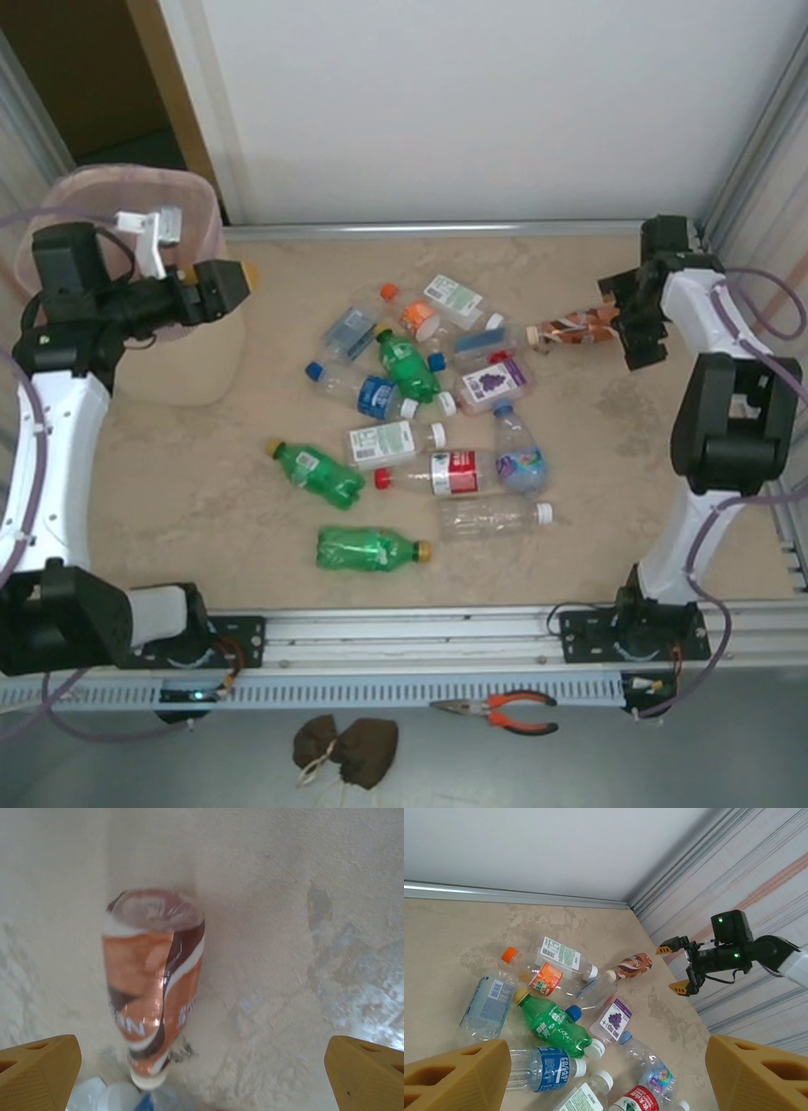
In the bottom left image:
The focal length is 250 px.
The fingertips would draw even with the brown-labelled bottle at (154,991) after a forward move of 44 mm.
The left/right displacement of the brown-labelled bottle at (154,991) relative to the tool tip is 26 mm to the left.
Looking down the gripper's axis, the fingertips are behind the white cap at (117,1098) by 80 mm.
